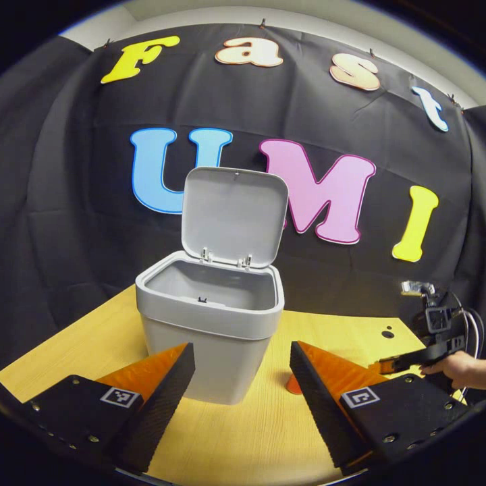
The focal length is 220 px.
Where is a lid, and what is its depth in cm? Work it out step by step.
Pixel: (233, 203)
Edge pixels: (182, 209), (283, 223)
Size in the image = √((283 − 182)² + (223 − 209)²) = 102 px
Actual size ≈ 20.0 cm
Distance from the camera = focal length × actual size / size in the image = 220 × 20.0 / 102 = 43.1 cm
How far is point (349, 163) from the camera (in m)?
0.544
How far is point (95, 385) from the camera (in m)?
0.063
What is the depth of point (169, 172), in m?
0.618
